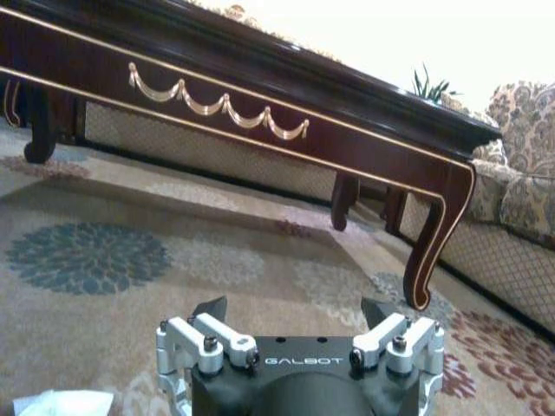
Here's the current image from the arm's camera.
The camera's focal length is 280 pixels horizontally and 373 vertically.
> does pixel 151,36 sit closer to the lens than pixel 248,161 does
Yep.
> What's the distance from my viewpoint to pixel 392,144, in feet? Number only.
2.7
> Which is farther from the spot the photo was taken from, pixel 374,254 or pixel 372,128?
pixel 374,254
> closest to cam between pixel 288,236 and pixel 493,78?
pixel 288,236
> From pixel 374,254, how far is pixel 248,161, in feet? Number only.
3.1
